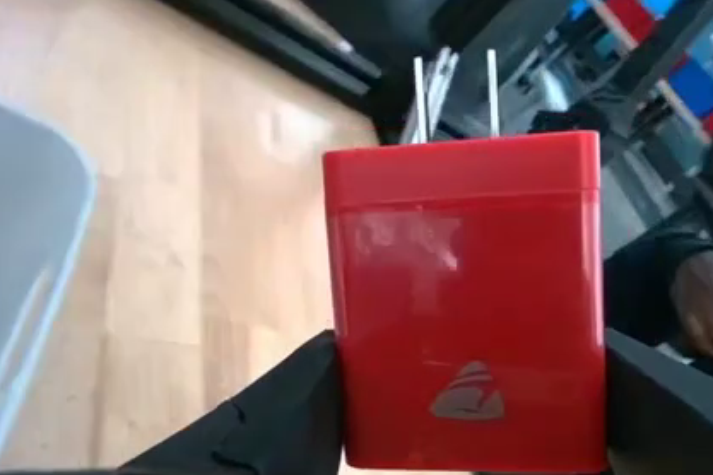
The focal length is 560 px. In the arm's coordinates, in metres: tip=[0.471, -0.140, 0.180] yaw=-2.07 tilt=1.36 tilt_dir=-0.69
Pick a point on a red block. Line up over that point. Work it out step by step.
Red block: at (464, 296)
Spot straight below the gripper: below the image
Offset right in the image ~ -0.015 m
Offset up in the image ~ -0.007 m, ignoring height (the point only appears above the landing spot because of the viewpoint)
Image right, in the arm's axes = (cos(yaw), sin(yaw)) = (cos(-2.07), sin(-2.07)) = (-0.479, -0.878)
Image up, in the arm's axes = (-sin(yaw), cos(yaw)) = (0.878, -0.479)
Move = offset right * image right + offset up * image up = -0.015 * (-0.479, -0.878) + (-0.007) * (0.878, -0.479) = (0.001, 0.017) m
Target = tip + move = (0.471, -0.140) + (0.001, 0.017) = (0.472, -0.123) m
Distance to move = sqrt(0.001**2 + 0.017**2) = 0.017 m
Lined up before moving (within 0.02 m)? 0.017 < 0.02, so yes
